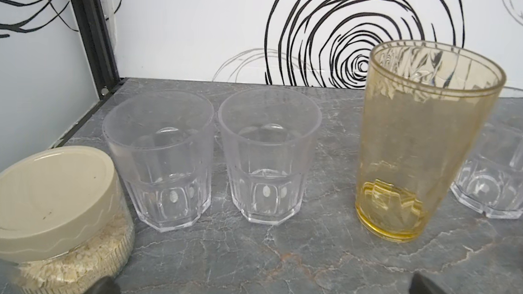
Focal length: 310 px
If the wide beige-lidded jar at 50,213 were slid right in the camera's view with the gripper held still, would the two get closer?

Yes.

Which of the gripper's sides, left or right, faces the wide beige-lidded jar at 50,213 from the wrist camera's view?

Left.

Which side of the image, left or right, is farther from the amber tumbler at 454,77?

Left.

